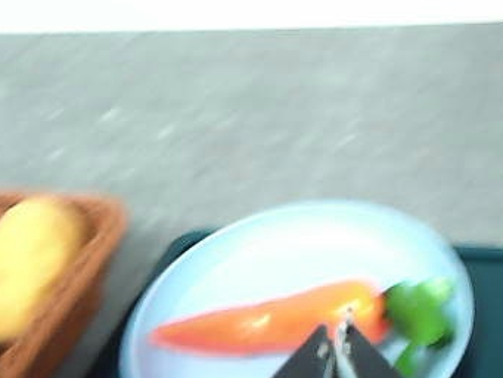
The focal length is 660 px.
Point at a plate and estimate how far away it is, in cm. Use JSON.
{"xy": [282, 251], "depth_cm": 46.0}
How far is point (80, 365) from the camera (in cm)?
42.8
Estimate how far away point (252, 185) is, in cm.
55.8
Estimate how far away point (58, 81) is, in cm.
77.4
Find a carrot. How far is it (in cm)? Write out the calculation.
Location: (275, 325)
Endpoints: (154, 329), (382, 310)
Size in pixels = √((382 - 154)² + (329 - 310)²) = 229 px
True size ≈ 14.0 cm
Distance from the camera = focal length · true size / size in pixels = 660 · 14.0 / 229 = 40.3 cm
